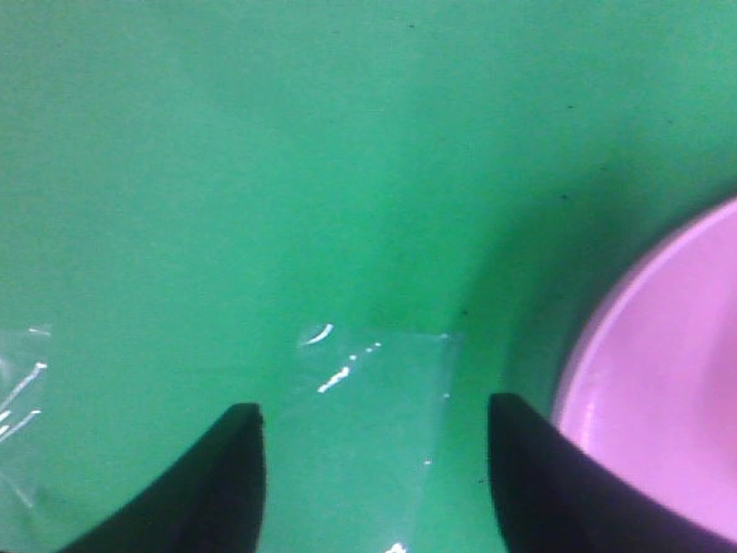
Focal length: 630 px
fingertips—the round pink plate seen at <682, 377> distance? 147mm
